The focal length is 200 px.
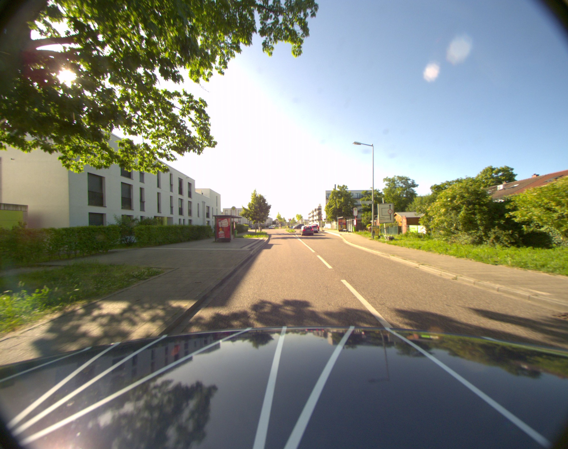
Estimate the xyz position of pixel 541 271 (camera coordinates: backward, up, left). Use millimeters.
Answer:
(-5770, -1288, -7426)

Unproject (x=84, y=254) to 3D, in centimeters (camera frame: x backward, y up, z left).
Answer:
(-907, -126, 911)

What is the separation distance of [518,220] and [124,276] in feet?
50.5

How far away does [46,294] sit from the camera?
4175 mm

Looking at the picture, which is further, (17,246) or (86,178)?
(86,178)

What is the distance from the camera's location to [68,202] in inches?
503

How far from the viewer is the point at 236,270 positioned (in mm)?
7283

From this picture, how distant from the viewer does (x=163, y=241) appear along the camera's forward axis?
14409 mm

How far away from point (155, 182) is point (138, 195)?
331 cm

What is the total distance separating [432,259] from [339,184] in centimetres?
4461

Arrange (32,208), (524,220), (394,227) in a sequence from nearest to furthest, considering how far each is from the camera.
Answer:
(524,220), (32,208), (394,227)

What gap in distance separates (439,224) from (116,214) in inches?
943

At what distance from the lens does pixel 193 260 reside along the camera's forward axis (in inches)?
352

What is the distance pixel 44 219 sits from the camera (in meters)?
12.7

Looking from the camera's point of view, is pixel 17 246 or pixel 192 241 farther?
pixel 192 241

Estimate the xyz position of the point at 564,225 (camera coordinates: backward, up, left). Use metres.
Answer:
(-7.11, 0.04, -9.97)

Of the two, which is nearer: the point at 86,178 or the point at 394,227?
the point at 86,178

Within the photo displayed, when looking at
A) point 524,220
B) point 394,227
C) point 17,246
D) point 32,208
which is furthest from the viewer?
point 394,227

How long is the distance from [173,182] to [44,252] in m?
20.7

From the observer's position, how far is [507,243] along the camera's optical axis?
9071mm

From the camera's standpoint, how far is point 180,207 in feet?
92.1

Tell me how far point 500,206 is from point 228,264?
13.7 meters

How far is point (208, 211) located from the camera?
130ft
